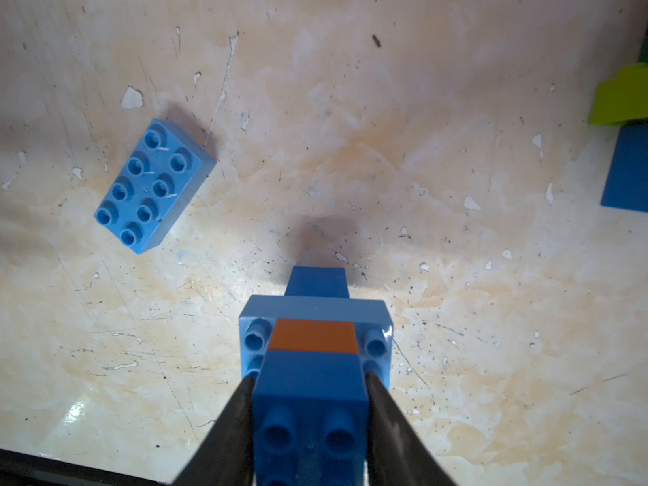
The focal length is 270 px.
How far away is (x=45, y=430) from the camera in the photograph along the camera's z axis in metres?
0.202

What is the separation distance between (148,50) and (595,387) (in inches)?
12.78

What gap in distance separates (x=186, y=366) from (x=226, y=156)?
0.448 ft

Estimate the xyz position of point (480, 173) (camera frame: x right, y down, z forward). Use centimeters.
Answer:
(8.6, -3.6, 15.4)

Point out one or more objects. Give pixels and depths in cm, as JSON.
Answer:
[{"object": "blue top brick", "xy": [309, 403], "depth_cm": 7.6}]

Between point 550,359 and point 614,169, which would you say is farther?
point 550,359

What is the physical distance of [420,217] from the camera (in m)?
0.160

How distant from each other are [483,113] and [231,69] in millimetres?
136

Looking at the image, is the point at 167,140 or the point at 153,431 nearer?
the point at 167,140

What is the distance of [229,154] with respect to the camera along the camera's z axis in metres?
0.152

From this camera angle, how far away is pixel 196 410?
0.194 m

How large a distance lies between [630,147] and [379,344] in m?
0.156

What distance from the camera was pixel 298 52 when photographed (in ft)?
0.459

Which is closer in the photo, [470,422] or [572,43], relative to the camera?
[572,43]

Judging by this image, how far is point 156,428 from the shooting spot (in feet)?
0.653

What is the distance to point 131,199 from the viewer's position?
0.457ft

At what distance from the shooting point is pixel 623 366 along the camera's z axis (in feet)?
0.590

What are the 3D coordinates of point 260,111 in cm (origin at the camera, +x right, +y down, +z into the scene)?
(-3.6, -6.8, 14.7)
